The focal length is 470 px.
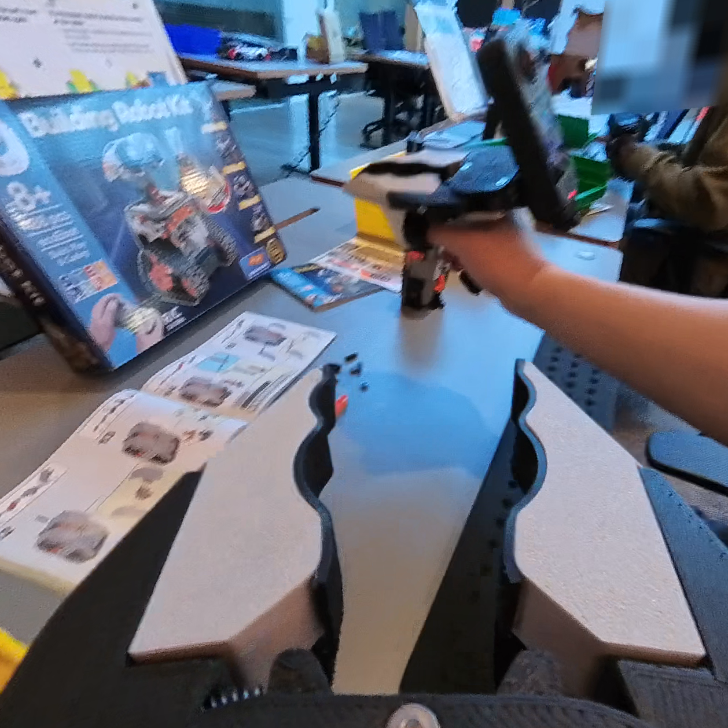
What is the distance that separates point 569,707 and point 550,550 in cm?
2.5

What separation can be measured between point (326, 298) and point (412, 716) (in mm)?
625

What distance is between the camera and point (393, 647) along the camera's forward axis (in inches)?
10.94

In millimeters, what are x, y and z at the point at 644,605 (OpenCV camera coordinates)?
(40, 35, 58)

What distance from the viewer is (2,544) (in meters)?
0.35

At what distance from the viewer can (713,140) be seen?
1.01 m

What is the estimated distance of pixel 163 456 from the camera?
0.41 meters

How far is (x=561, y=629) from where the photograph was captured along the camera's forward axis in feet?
0.19

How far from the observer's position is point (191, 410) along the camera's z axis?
0.45 metres

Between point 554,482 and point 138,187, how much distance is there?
555 mm

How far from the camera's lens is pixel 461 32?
1.63m

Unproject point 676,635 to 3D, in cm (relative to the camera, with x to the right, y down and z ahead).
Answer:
(4.2, 3.7, 5.4)

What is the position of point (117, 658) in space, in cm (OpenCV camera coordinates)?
(-3.2, 3.9, 6.3)

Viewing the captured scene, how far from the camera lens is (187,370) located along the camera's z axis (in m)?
0.51

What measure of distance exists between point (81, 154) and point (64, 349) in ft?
0.59

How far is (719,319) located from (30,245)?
538 mm

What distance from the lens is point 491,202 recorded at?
34.3 centimetres
